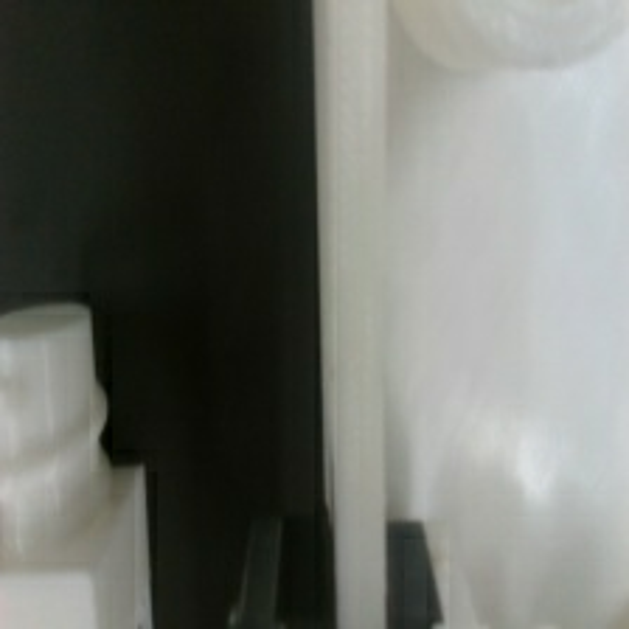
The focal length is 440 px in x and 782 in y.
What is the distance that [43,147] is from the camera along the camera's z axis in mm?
104

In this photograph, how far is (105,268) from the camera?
10.8 cm

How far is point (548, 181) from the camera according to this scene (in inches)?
4.44

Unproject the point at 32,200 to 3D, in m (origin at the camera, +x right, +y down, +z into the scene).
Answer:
(-0.068, -0.015, 0.105)

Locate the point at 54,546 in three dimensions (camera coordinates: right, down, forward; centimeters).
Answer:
(-5.5, 2.8, 9.3)

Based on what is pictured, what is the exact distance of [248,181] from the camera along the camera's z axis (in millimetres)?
107

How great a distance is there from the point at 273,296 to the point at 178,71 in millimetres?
37

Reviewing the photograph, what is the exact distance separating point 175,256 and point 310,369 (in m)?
0.037

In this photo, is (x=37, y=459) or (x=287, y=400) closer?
(x=37, y=459)

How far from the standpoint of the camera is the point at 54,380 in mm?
91

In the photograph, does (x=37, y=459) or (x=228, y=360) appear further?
(x=228, y=360)

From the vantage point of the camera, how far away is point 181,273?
0.109m

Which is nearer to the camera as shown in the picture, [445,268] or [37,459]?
[37,459]

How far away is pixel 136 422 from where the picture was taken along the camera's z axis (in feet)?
0.369

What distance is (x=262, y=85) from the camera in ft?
0.344

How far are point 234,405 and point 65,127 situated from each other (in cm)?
5.4

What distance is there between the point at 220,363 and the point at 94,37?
2.02 inches

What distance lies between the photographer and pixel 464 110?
0.110m

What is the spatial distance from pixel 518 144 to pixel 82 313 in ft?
0.351

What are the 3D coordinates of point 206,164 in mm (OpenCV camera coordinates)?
(-27, -20, 106)
